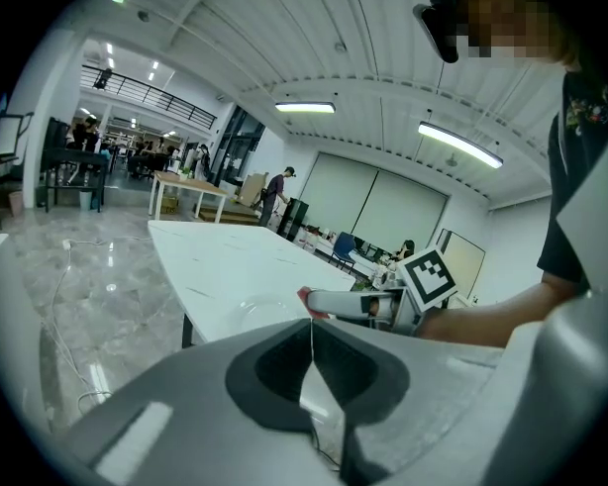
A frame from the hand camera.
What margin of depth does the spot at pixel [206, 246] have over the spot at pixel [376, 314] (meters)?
0.33 metres
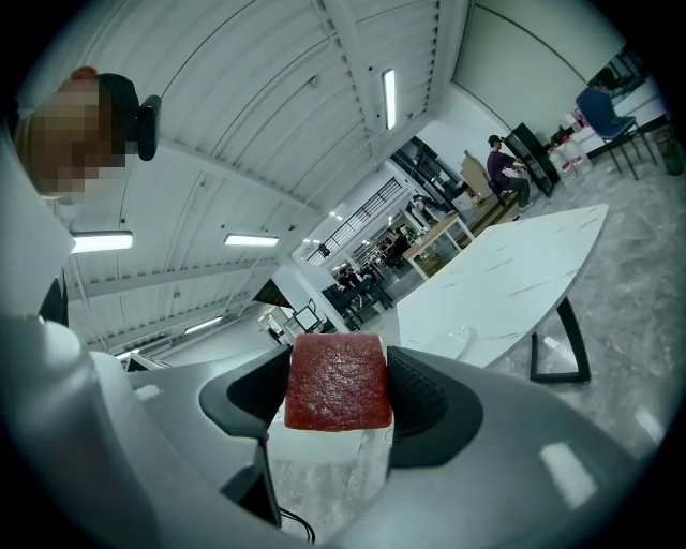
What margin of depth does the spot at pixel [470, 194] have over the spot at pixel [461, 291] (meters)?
3.28 metres
